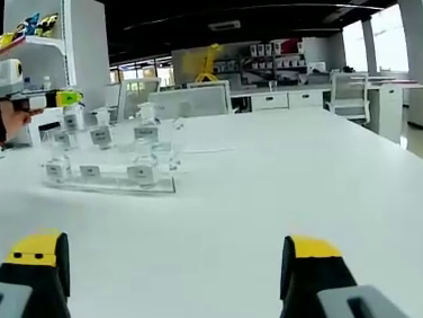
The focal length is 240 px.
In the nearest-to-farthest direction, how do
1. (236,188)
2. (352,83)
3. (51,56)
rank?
(236,188)
(51,56)
(352,83)

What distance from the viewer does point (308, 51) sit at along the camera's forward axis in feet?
17.703

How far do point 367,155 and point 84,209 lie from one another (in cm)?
60.0

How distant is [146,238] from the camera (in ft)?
0.963

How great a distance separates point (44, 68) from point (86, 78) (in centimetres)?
211.6

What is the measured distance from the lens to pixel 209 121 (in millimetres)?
1113

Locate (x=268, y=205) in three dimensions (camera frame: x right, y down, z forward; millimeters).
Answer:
(88, 72, 353)

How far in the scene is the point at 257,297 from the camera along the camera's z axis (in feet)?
0.635

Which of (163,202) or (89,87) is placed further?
(89,87)

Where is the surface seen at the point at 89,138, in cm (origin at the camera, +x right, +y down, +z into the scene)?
(-27.1, -4.1, 48.0)

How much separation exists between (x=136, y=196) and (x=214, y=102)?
0.967m

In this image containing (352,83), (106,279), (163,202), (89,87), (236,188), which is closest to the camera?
(106,279)

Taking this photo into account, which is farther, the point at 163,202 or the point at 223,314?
the point at 163,202

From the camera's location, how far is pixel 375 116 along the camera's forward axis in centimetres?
229.8

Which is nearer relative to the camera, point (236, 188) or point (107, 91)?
point (236, 188)

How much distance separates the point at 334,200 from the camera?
334 millimetres

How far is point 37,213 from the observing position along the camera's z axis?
0.337 m

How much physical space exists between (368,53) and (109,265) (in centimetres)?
646.6

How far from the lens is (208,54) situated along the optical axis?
2562 mm

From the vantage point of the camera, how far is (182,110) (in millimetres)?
1311

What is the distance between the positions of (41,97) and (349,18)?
6809 millimetres

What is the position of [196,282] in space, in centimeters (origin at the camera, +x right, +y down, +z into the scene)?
(-1.1, 12.6, 21.9)

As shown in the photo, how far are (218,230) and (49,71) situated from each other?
1.336 m
